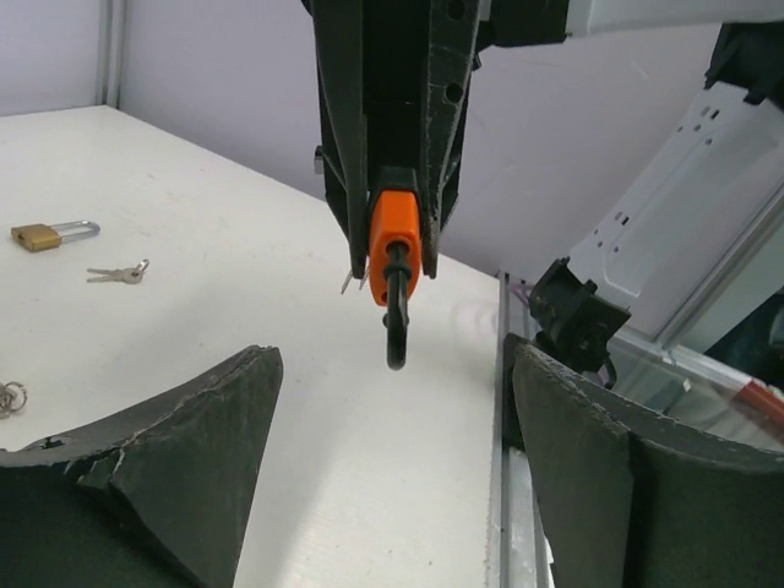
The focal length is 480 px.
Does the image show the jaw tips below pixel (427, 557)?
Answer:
no
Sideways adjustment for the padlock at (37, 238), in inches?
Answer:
12.7 left
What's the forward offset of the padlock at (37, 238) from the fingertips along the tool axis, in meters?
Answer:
0.230
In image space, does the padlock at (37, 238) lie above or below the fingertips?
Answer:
above
